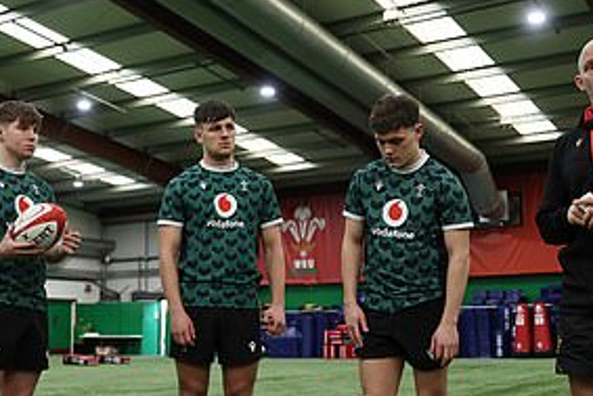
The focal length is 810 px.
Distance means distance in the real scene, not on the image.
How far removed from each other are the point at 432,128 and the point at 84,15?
700 cm

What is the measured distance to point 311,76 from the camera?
14.5m

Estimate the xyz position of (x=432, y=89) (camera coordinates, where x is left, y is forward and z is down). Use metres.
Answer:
(-2.77, 16.67, -2.21)

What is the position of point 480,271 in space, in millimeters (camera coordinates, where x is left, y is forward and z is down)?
(-4958, 21842, 1982)

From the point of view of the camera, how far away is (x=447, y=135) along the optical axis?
1700cm

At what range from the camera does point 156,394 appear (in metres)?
9.12

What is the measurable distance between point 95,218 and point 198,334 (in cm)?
2549

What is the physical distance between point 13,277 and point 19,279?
3cm

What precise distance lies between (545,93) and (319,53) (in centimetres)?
645

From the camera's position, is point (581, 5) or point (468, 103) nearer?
point (581, 5)

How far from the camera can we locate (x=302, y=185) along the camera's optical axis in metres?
24.4

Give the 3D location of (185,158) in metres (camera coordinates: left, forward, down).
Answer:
(3.05, 22.42, -1.08)

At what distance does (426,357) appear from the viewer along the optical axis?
306cm

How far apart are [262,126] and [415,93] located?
403cm

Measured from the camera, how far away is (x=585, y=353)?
253 centimetres

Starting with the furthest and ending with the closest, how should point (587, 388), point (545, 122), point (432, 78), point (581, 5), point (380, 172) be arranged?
point (545, 122)
point (432, 78)
point (581, 5)
point (380, 172)
point (587, 388)

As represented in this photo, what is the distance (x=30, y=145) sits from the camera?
138 inches

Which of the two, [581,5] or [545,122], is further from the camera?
[545,122]

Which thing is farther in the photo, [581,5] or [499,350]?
[499,350]

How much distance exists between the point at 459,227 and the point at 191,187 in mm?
1177

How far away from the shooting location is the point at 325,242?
23.9 m

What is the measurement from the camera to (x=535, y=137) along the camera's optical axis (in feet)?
66.1

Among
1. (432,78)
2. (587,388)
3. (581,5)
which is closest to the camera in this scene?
(587,388)
